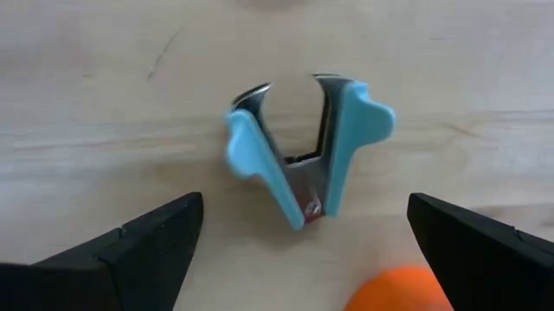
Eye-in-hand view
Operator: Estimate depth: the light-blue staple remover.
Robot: 0.10 m.
